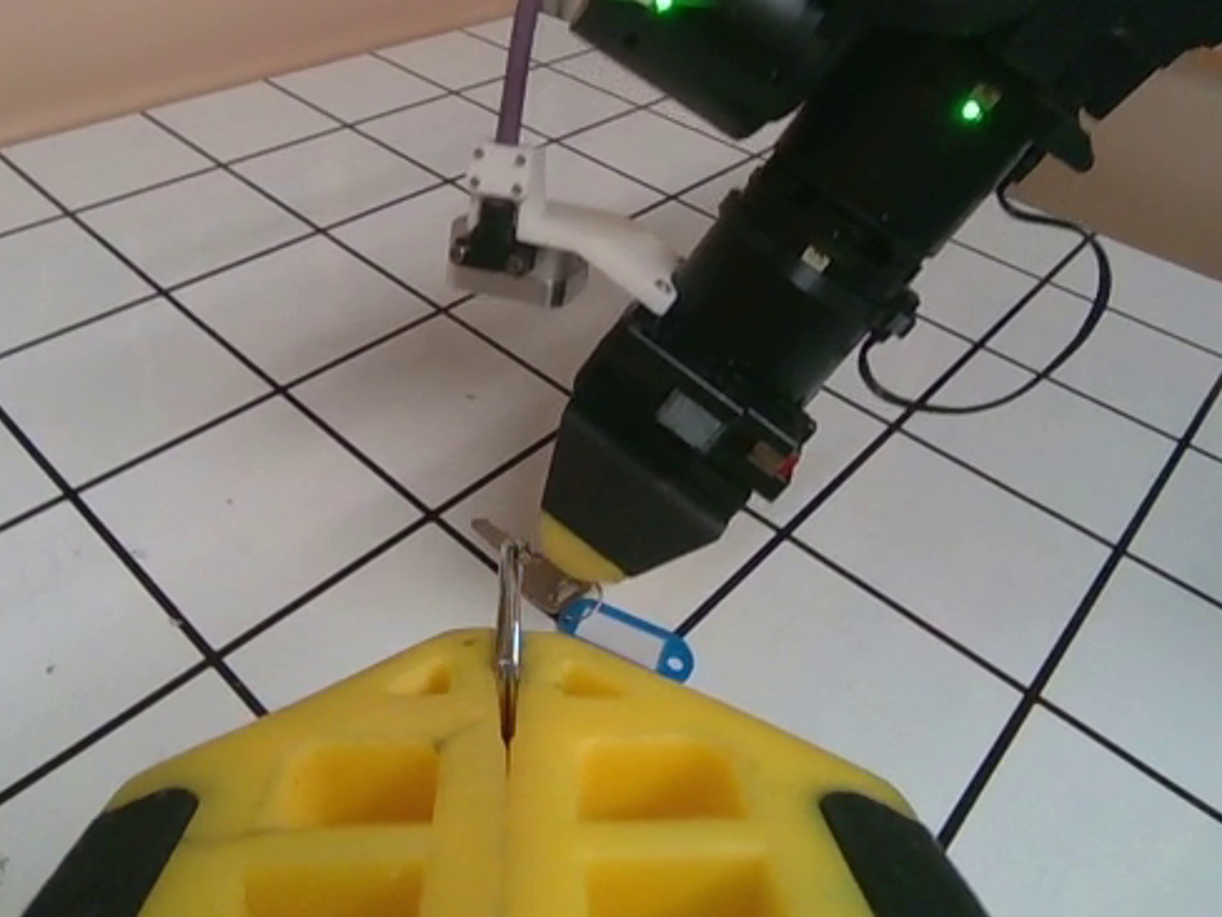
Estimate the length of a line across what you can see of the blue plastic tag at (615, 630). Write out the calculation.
True size ≈ 4.8 cm
Edges: (564, 608), (693, 665)
Size in pixels = sqrt((693 - 564)^2 + (665 - 608)^2) = 141 px
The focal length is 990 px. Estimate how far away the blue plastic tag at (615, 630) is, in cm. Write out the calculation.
Depth = focal length * true size / size in pixels = 990 * 4.8 / 141 = 33.7 cm
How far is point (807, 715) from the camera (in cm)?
32.9
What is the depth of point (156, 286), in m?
0.503
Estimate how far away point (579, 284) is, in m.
0.328
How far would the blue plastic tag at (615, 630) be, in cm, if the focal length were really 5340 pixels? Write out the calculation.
Depth = focal length * true size / size in pixels = 5340 * 4.8 / 141 = 181.8 cm
